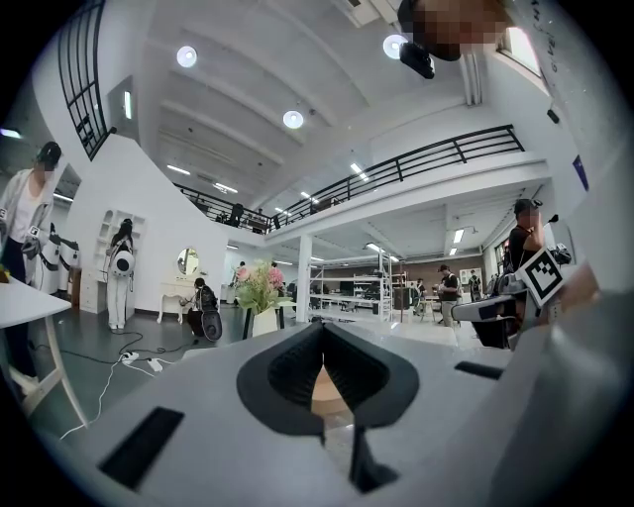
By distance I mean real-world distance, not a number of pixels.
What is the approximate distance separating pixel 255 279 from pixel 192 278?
322.0cm

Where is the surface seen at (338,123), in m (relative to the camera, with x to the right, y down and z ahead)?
(0.601, -4.060, 3.906)

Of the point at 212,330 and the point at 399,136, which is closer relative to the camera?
the point at 212,330

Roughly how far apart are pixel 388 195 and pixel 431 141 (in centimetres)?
186.4

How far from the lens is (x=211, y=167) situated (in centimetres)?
507.4

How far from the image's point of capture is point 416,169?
2442mm

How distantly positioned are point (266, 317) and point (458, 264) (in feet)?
24.572

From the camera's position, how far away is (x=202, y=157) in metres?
4.503

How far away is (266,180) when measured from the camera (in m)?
6.308

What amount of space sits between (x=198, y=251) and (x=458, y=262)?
866.5 centimetres

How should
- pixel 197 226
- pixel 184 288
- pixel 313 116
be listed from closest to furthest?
pixel 184 288
pixel 197 226
pixel 313 116

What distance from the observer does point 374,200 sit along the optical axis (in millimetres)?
2634

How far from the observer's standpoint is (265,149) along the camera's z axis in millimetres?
4806

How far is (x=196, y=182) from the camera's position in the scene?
5.428m

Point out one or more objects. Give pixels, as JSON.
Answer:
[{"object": "container", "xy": [326, 391]}]

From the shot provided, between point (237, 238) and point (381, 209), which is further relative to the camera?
point (237, 238)

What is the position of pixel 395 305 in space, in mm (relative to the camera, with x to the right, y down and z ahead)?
(1557, 1131, 2760)

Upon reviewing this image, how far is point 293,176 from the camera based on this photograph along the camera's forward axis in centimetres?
508.7
